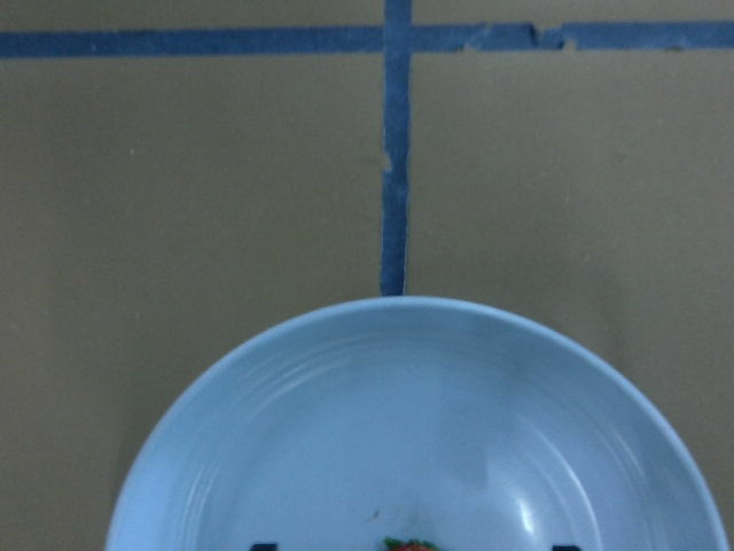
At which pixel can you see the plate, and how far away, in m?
[401, 390], 0.185 m

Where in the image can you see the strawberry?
[406,545]

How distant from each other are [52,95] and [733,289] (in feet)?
0.814

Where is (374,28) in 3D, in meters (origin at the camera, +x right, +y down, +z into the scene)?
(0.003, -0.085, 0.183)

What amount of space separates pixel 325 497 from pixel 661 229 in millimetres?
150

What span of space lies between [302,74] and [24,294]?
0.126 m

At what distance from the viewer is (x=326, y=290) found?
0.186 meters

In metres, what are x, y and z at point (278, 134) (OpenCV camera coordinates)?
(-0.031, -0.048, 0.184)

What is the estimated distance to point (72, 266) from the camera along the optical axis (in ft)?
0.619

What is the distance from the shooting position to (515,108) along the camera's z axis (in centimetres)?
18.2

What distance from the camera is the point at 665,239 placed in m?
0.182

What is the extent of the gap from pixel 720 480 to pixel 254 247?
0.184 meters

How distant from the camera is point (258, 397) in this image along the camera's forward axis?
0.178m

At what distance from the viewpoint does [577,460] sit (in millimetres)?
181

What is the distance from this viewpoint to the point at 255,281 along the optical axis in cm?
18.6

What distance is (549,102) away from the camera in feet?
0.597
